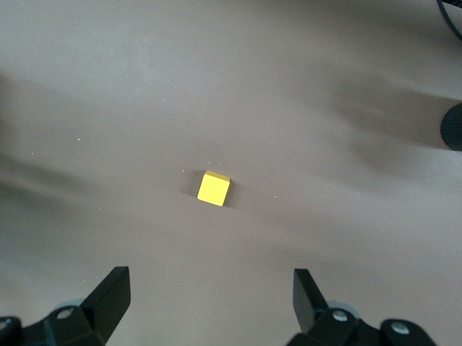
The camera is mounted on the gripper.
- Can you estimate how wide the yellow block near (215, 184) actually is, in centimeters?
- roughly 4.8 cm
